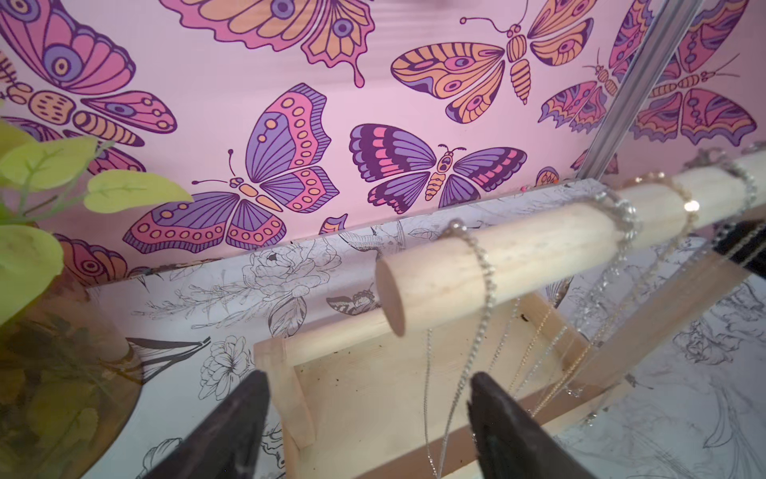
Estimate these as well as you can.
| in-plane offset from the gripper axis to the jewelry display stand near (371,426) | right: 0 cm, down: 17 cm |
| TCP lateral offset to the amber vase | left: 27 cm |
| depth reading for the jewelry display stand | 25 cm |
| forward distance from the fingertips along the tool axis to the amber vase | 10 cm |
